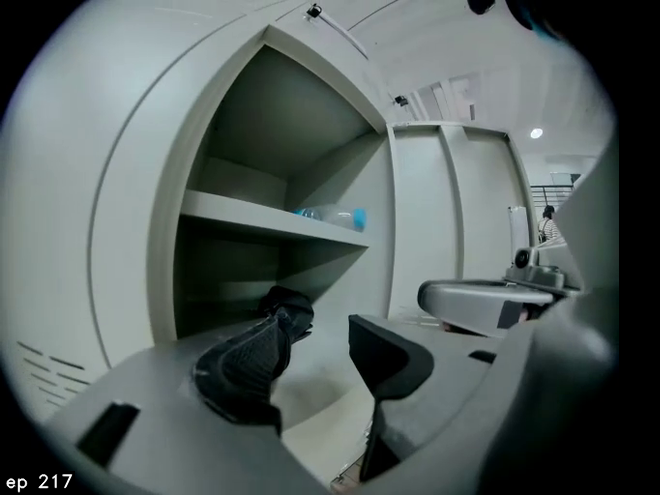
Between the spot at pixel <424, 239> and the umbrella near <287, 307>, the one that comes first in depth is the spot at pixel <424, 239>.
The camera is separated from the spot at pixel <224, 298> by 16 inches.
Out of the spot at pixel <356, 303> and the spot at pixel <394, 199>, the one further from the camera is the spot at pixel <356, 303>.
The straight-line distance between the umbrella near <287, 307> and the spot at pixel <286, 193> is 17 inches.
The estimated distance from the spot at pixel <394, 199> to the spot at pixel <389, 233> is 2 inches.
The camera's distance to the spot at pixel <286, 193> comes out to 21 inches.
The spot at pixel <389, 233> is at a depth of 9 inches.
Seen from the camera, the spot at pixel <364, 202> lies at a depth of 10 inches.
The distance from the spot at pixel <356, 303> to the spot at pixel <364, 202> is 8 inches.
